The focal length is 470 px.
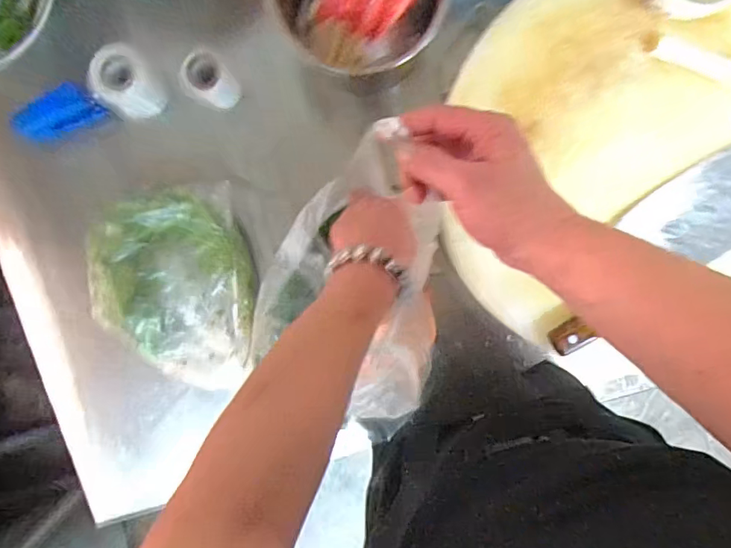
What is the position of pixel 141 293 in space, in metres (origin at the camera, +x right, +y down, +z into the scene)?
(-0.257, 0.023, 0.538)

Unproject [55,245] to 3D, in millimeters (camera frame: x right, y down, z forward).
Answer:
(-499, -46, 756)

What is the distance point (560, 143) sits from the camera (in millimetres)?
531

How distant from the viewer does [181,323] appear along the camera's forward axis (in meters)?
0.56

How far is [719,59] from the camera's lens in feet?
1.63

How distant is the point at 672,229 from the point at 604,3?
24.9 centimetres

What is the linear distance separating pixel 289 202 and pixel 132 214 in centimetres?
18.5

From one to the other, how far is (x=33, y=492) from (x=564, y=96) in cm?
128.7

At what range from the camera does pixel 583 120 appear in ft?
1.73

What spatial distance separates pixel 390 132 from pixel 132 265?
14.23 inches

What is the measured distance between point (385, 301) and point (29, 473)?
1055 millimetres

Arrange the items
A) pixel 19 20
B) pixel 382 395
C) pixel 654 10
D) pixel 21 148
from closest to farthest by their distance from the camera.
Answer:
1. pixel 382 395
2. pixel 654 10
3. pixel 19 20
4. pixel 21 148

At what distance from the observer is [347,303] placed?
0.38 meters

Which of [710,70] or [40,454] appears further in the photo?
[40,454]

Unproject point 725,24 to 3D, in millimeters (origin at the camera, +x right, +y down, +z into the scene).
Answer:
(370, -257, 484)

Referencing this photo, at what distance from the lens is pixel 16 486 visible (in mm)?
1003

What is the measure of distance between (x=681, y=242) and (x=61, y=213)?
0.88m

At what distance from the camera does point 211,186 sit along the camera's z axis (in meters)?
0.56

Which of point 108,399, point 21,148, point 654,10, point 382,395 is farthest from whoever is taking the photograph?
point 108,399

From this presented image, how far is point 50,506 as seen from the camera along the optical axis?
42.70 inches

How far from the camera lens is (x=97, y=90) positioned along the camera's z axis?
20.62 inches

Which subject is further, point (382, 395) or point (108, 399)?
point (108, 399)

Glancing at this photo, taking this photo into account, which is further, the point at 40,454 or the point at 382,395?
the point at 40,454
